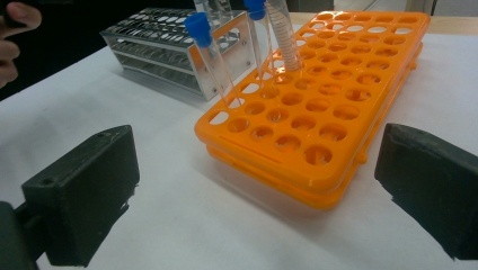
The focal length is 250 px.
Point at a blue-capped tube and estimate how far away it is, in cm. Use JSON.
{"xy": [196, 24], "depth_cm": 16.1}
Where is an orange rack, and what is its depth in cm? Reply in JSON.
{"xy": [294, 137], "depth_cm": 17.3}
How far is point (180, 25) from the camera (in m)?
0.328
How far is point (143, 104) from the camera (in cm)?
35.0
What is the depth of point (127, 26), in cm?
38.9
